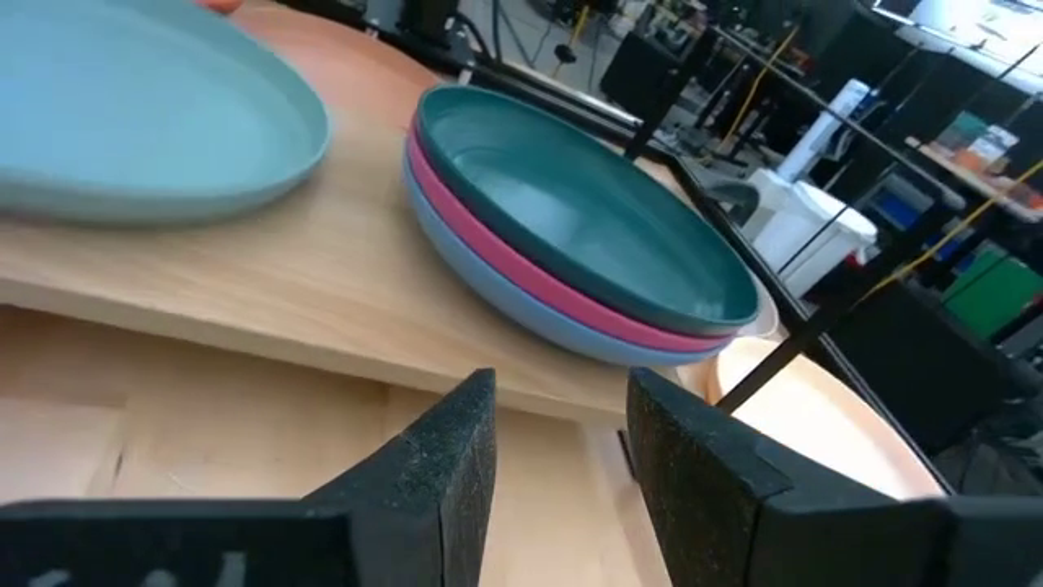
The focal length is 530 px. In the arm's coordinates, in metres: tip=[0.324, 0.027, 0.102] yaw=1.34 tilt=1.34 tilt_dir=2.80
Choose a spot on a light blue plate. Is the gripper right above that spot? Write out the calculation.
Light blue plate: pixel (165, 124)
Going straight down, the gripper lands at: (439, 558)
Offset right in the image: about -0.154 m
Offset up in the image: about 0.154 m
Image right, in the arm's axes = (cos(yaw), sin(yaw)) = (cos(1.34), sin(1.34)) = (0.229, 0.973)
Image up, in the arm's axes = (-sin(yaw), cos(yaw)) = (-0.973, 0.229)
Move = offset right * image right + offset up * image up = -0.154 * (0.229, 0.973) + 0.154 * (-0.973, 0.229) = (-0.185, -0.115) m
Goal = tip + move = (0.324, 0.027) + (-0.185, -0.115) = (0.139, -0.088) m
Distance to move = sqrt((-0.185)^2 + (-0.115)^2) = 0.218 m
Lined up (within 0.02 m)? 0.218 >= 0.02, so no
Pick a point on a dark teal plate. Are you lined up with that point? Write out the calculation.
Dark teal plate: pixel (584, 214)
Going straight down, the gripper lands at: (439, 558)
Offset right in the image: about 0.056 m
Offset up in the image: about 0.216 m
Image right, in the arm's axes = (cos(yaw), sin(yaw)) = (cos(1.34), sin(1.34)) = (0.229, 0.973)
Image up, in the arm's axes = (-sin(yaw), cos(yaw)) = (-0.973, 0.229)
Move = offset right * image right + offset up * image up = 0.056 * (0.229, 0.973) + 0.216 * (-0.973, 0.229) = (-0.197, 0.104) m
Goal = tip + move = (0.324, 0.027) + (-0.197, 0.104) = (0.127, 0.131) m
Distance to move = sqrt((-0.197)^2 + 0.104^2) = 0.223 m
Lined up (within 0.02 m)? 0.223 >= 0.02, so no
